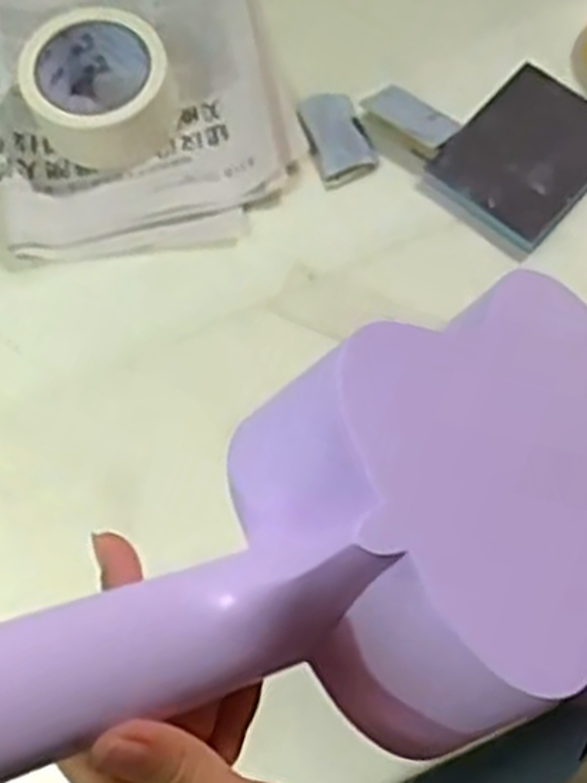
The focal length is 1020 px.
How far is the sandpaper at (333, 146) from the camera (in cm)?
70.9
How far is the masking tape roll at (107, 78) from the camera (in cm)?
70.6
